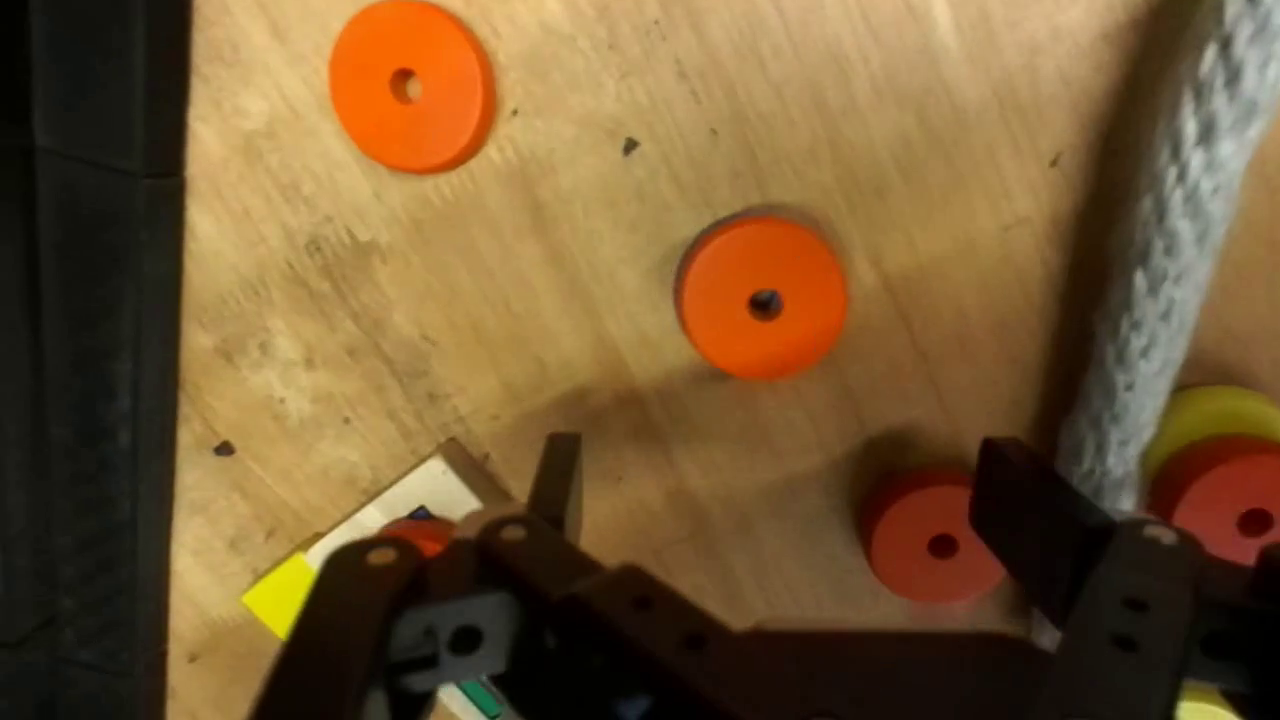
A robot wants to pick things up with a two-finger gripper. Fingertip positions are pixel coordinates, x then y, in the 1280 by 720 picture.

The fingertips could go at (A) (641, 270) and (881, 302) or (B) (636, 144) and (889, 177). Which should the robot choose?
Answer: A

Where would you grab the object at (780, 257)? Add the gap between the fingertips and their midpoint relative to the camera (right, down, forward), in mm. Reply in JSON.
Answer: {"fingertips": [[641, 315], [884, 253]], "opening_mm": 58, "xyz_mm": [27, -19, 173]}

